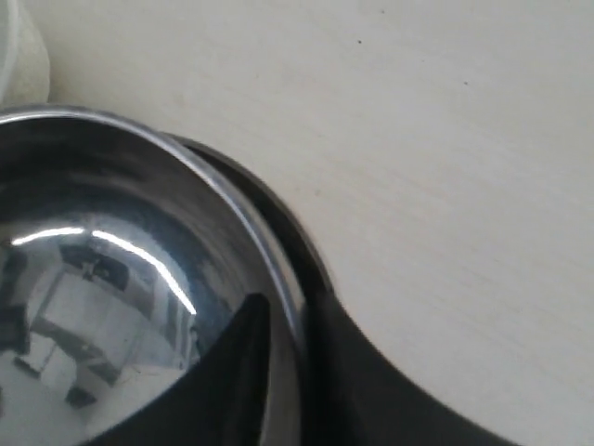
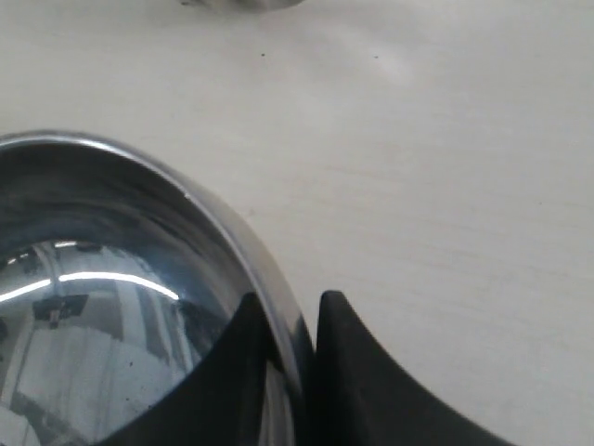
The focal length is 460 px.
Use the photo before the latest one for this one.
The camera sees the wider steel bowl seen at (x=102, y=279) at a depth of 14.5 cm.
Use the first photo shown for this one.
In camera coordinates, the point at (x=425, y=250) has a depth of 18.5 cm.
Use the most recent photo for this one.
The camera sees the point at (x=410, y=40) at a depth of 17.5 cm.
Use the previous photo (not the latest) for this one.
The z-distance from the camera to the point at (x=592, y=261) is 17.5 cm.
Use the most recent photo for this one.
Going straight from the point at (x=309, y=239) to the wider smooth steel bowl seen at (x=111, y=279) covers 6.9 cm.
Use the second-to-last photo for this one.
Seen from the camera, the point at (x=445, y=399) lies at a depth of 17.8 cm.
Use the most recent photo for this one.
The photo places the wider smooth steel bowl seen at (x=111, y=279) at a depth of 15.7 cm.
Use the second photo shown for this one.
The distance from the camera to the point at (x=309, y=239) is 16.4 cm.
